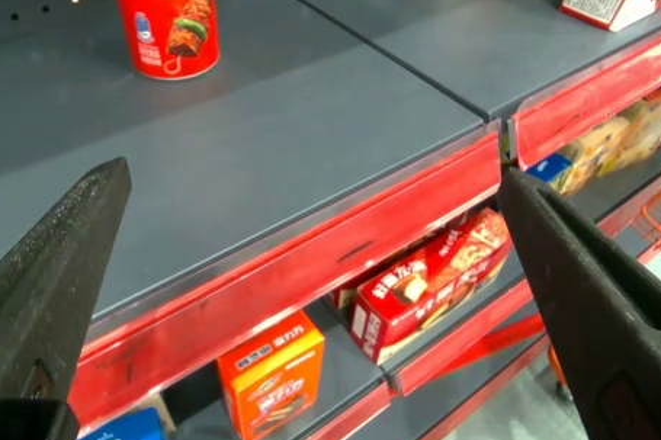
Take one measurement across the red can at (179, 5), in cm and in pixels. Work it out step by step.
True span ≈ 6.3 cm
Edges: (120, 11), (214, 3)
Span in the image = √((214 − 120)² + (11 − 3)²) = 94 px
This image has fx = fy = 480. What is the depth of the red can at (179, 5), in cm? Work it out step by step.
Depth = focal length × true span ÷ span in the image = 480 × 6.3 ÷ 94 = 32.2 cm
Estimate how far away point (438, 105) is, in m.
0.329
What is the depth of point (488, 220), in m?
0.666
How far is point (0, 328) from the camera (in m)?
0.075
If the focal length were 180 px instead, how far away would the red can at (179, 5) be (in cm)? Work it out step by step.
Depth = focal length × true span ÷ span in the image = 180 × 6.3 ÷ 94 = 12.1 cm
